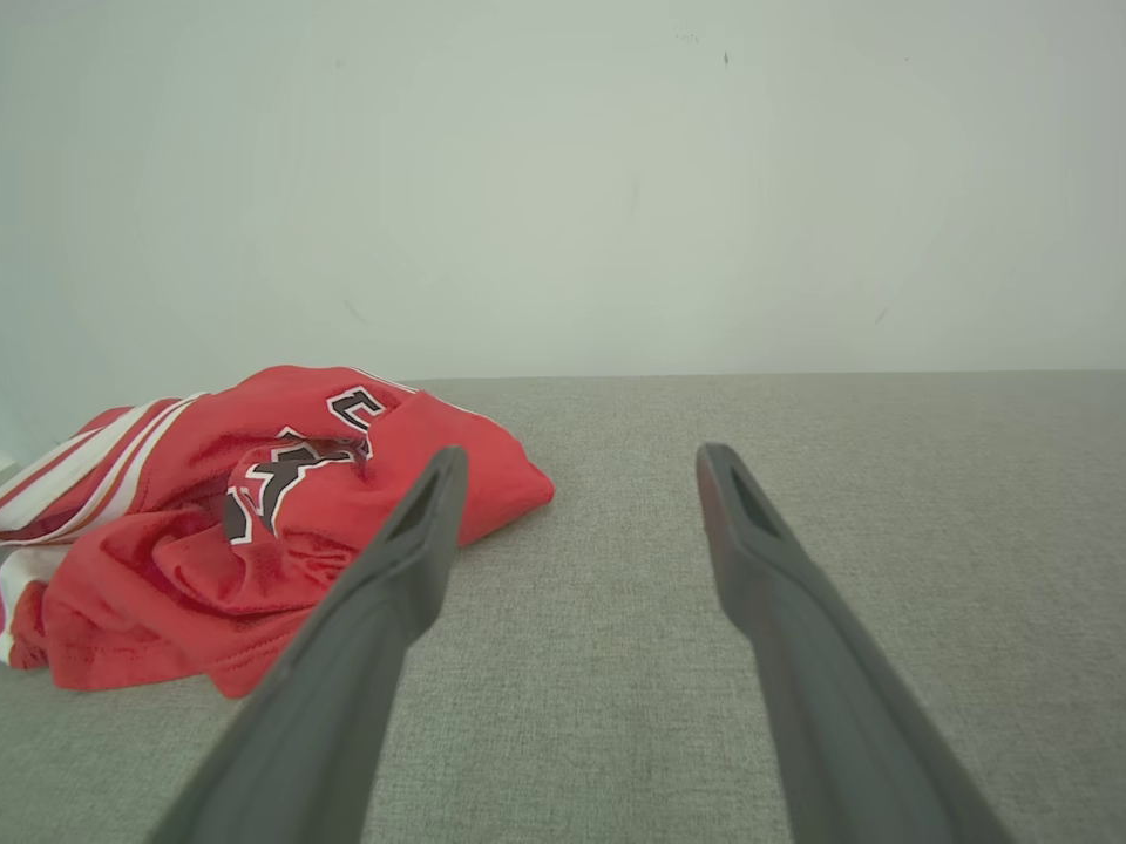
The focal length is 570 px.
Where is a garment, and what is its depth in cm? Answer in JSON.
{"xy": [212, 528], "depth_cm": 28.2}
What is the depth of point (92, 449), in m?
0.292
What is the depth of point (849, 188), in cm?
56.7
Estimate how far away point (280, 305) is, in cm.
66.0
